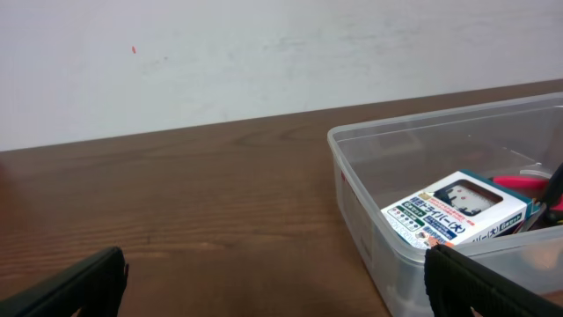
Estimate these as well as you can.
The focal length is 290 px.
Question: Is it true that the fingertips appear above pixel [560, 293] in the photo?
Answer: Yes.

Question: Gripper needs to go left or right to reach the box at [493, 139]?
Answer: Right.

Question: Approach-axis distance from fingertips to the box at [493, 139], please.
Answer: 27.0 cm.

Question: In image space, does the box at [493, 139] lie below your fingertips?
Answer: No.

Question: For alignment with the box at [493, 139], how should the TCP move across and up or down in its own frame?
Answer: 27.2 cm to the right / 6.6 cm down.

